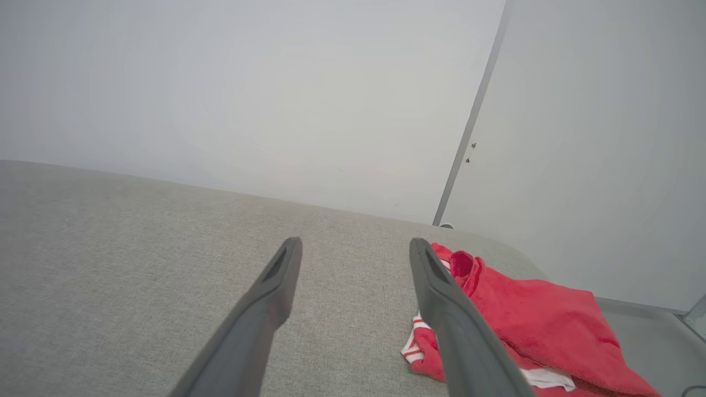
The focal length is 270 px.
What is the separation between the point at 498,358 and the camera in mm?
63

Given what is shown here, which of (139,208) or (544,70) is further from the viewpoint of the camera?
(544,70)

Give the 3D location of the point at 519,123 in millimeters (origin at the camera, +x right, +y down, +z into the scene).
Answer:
(380, -167, 606)

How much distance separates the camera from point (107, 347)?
0.205 meters

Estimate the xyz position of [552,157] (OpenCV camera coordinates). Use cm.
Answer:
(47.4, -9.5, 63.1)

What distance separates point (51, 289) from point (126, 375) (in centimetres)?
13.1

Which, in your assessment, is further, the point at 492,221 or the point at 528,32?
the point at 492,221

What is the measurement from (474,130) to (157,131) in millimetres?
714

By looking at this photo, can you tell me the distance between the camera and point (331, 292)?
0.947ft

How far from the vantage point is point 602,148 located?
614mm

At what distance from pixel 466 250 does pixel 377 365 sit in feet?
0.872

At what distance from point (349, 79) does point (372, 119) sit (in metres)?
0.094

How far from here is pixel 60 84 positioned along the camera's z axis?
576 mm

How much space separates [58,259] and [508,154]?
782mm

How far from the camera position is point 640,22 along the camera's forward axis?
507 millimetres

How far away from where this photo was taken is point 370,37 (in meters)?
0.524

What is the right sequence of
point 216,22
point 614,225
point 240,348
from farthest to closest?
point 614,225 → point 216,22 → point 240,348

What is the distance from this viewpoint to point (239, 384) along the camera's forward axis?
61 millimetres

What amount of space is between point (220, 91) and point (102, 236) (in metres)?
0.378

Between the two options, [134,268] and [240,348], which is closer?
[240,348]

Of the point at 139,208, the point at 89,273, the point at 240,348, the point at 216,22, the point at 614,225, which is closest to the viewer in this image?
the point at 240,348

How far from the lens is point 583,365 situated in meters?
0.230

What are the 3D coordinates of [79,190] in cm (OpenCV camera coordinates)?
(-41.4, -1.2, 40.3)
